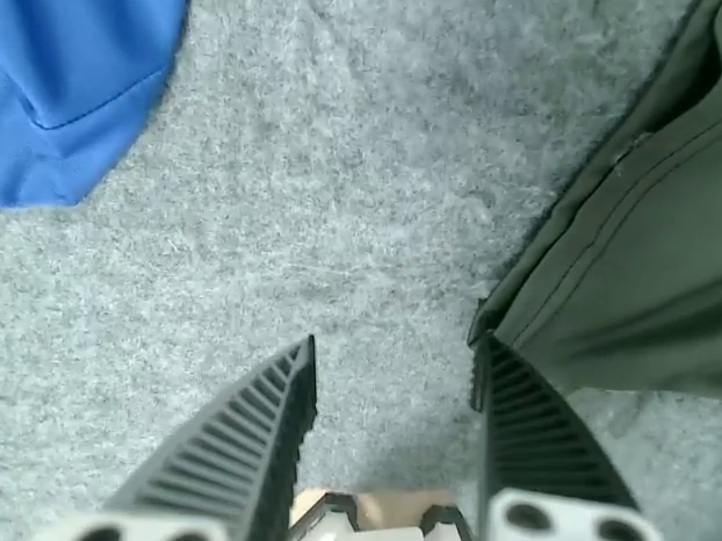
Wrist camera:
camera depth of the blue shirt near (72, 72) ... 138 mm
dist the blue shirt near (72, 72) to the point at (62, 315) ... 89 mm
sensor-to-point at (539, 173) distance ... 184 mm
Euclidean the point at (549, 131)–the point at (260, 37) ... 98 mm
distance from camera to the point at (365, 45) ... 164 mm
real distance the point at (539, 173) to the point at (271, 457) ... 139 mm
